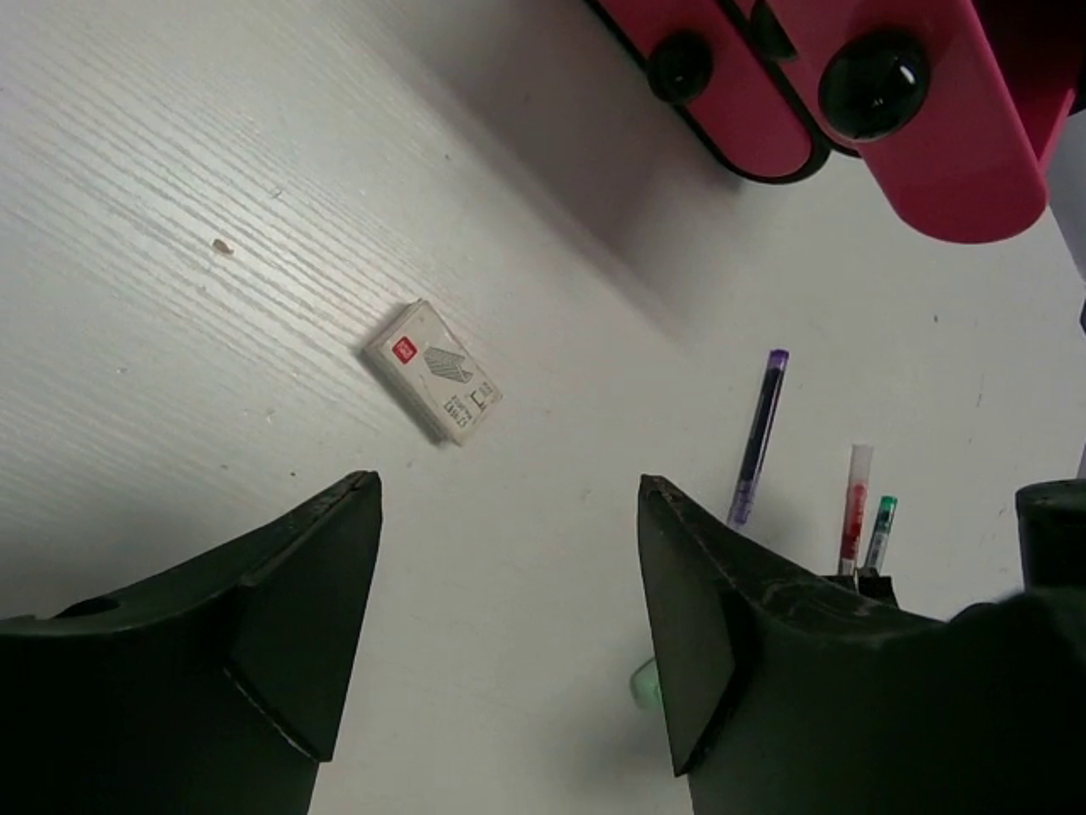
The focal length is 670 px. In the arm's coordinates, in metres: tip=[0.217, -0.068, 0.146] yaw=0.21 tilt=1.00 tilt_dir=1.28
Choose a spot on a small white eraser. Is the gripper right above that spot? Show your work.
Small white eraser: pixel (416, 352)
Where the gripper would land: (308, 441)
Gap right in the image ≈ 0.037 m
Gap up in the image ≈ 0.035 m
Image right, in the arm's axes = (cos(yaw), sin(yaw)) = (cos(0.21), sin(0.21)) = (0.978, 0.208)
Image up, in the arm's axes = (-sin(yaw), cos(yaw)) = (-0.208, 0.978)
Move = gap right × image right + gap up × image up = 0.037 × (0.978, 0.208) + 0.035 × (-0.208, 0.978) = (0.029, 0.042) m
New position = tip + move = (0.217, -0.068) + (0.029, 0.042) = (0.246, -0.026) m
Length of the move = √(0.029² + 0.042²) = 0.051 m
Lined up (within 0.02 m)? 0.051 ≥ 0.02, so no
